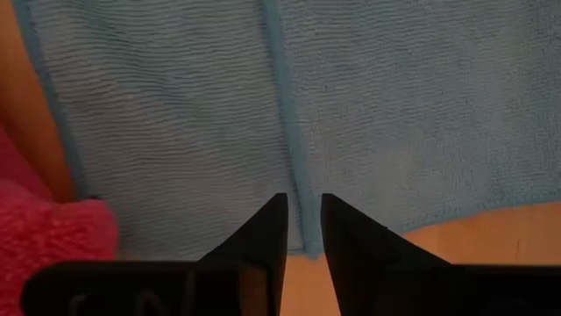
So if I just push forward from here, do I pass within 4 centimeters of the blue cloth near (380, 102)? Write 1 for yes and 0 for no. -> 0
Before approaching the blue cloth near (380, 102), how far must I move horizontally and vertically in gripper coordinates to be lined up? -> right 3.6 centimeters and up 3.6 centimeters
